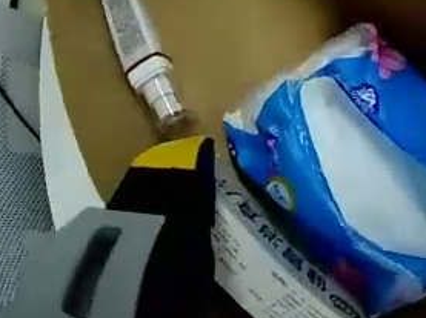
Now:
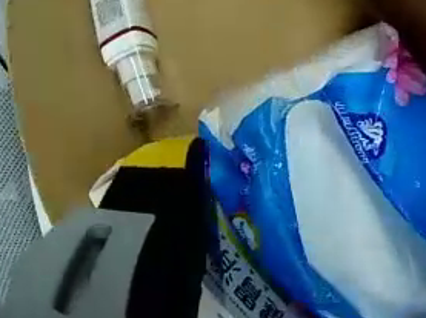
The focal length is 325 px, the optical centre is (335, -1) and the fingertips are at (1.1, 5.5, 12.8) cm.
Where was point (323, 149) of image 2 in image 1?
[331, 113]
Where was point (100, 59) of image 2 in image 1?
[127, 83]
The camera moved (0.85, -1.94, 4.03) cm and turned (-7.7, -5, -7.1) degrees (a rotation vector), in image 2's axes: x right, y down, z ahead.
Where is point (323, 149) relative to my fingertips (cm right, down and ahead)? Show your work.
In image 1: (331, 113)
Lens distortion: too large to triangulate
Estimated depth ≈ 9.2 cm
Right of the camera ≈ -0.4 cm
Down from the camera ≈ 4.7 cm
From the fingertips = (right, down, depth) − fingertips = (-0.4, 4.7, 9.2) − (1.1, 5.5, 12.8) = (-1.5, -0.8, -3.6) cm
Between the fingers? maybe
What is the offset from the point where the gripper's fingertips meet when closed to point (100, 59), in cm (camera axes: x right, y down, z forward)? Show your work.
In image 1: (127, 83)
Lens distortion: too large to triangulate
Estimated depth ≈ 14.6 cm
Right of the camera ≈ -13.2 cm
Down from the camera ≈ 3.4 cm
From the fingertips = (right, down, depth) − fingertips = (-13.2, 3.4, 14.6) − (1.1, 5.5, 12.8) = (-14.3, -2.1, 1.8) cm
Between the fingers? no
